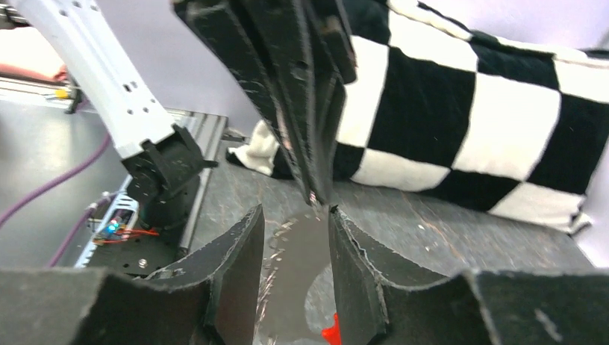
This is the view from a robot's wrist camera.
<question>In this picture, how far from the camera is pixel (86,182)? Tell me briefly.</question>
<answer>The range from the camera to pixel (86,182) is 501 millimetres.</answer>
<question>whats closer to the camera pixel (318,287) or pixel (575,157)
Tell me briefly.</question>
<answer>Comparing pixel (318,287) and pixel (575,157), the smaller distance from the camera belongs to pixel (318,287).</answer>
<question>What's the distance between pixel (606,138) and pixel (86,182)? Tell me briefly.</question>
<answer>The distance separating pixel (606,138) and pixel (86,182) is roughly 871 millimetres.</answer>
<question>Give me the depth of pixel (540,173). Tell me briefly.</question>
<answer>Along the camera's viewing axis, pixel (540,173) is 560 millimetres out.</answer>
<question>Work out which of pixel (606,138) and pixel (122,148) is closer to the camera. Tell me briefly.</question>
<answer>Looking at pixel (606,138) and pixel (122,148), what sits nearer the lens is pixel (122,148).</answer>
